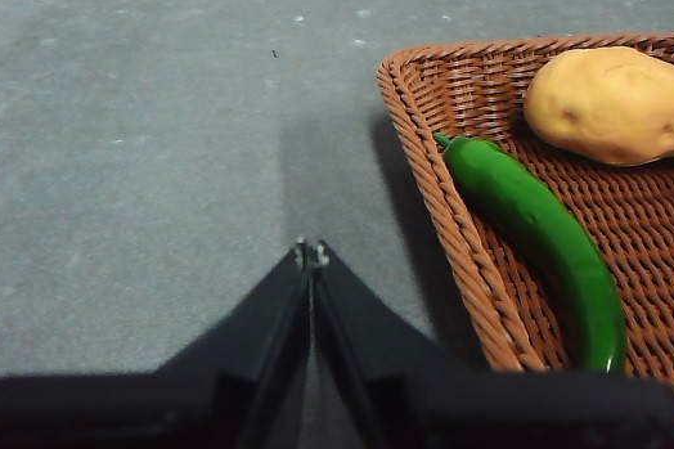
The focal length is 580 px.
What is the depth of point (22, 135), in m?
0.400
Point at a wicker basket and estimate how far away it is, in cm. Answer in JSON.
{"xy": [648, 212], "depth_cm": 29.6}
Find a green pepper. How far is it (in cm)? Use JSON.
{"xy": [497, 185], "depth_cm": 27.8}
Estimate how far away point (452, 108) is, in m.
0.362
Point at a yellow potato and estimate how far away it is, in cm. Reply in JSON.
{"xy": [616, 106], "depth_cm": 29.7}
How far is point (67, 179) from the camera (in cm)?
35.6
